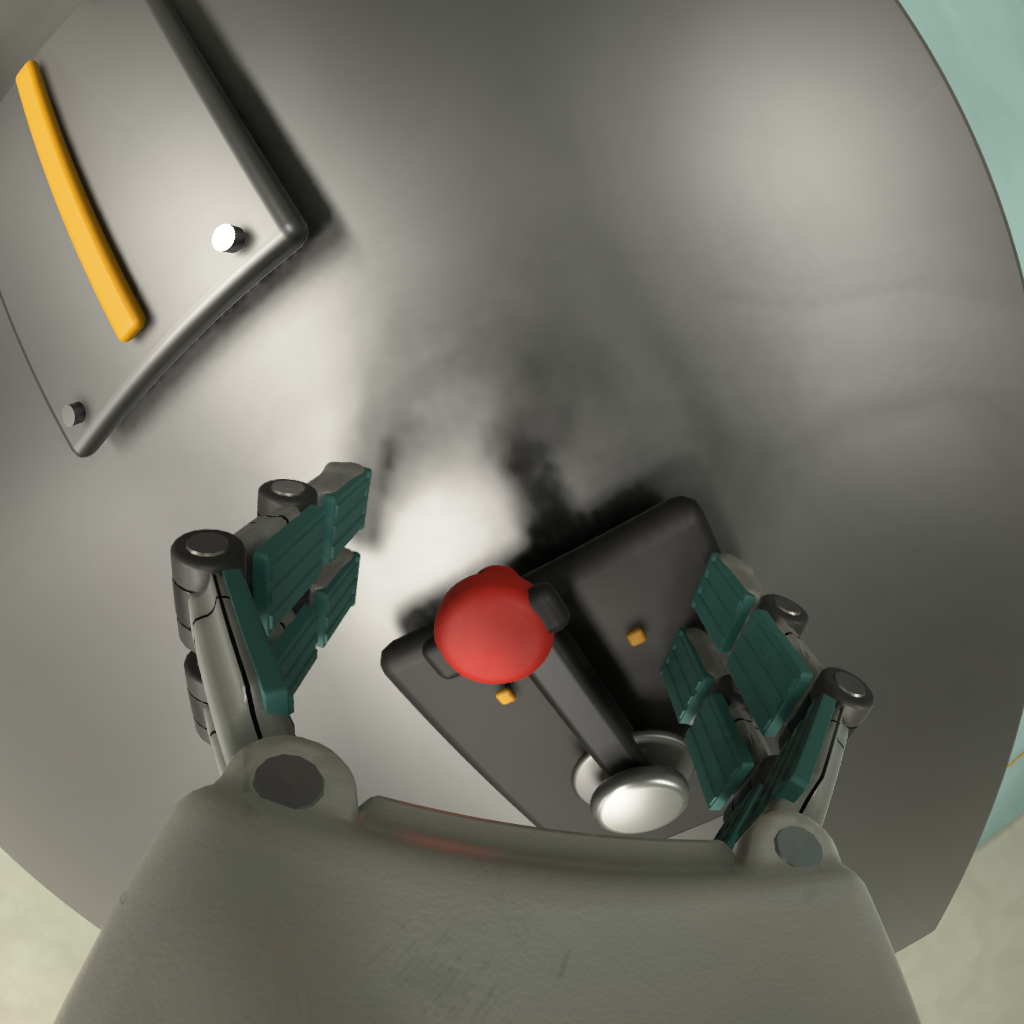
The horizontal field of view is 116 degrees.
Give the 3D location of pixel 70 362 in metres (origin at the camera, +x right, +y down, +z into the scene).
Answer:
(-0.159, -0.054, 0.127)

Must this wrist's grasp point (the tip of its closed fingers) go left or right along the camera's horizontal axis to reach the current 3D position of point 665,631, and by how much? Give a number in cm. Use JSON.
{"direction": "right", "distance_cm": 4.6}

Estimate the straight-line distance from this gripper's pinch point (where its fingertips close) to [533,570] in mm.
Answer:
17

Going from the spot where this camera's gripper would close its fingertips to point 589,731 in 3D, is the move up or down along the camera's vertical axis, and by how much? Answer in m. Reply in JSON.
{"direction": "down", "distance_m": 0.047}

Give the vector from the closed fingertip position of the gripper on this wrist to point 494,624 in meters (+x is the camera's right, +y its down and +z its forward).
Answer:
(-0.009, 0.001, -0.038)

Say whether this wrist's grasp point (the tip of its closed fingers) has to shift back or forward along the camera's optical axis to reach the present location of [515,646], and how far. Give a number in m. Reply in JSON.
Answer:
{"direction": "back", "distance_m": 0.036}

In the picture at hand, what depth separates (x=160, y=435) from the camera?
0.159 m

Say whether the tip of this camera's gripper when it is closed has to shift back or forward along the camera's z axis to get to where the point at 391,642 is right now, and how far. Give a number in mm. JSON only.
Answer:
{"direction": "forward", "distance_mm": 26}

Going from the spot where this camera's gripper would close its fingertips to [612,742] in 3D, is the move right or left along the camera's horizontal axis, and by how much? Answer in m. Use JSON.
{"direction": "right", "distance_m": 0.028}

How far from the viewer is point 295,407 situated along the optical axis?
0.156m

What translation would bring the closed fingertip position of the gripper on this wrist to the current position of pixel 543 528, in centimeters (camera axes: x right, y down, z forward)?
(0.6, -1.8, 2.3)

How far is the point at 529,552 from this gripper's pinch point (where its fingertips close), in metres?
0.028

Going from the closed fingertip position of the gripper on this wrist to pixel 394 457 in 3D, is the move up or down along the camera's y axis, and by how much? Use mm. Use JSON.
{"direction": "up", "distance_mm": 41}

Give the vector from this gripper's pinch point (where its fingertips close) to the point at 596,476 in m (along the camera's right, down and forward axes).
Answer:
(0.023, -0.035, 0.016)

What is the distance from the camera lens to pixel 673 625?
157 mm

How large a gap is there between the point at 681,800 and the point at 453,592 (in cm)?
11.5

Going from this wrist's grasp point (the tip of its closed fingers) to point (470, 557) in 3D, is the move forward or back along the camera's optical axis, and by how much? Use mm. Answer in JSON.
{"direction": "forward", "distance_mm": 28}

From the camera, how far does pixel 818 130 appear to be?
115mm
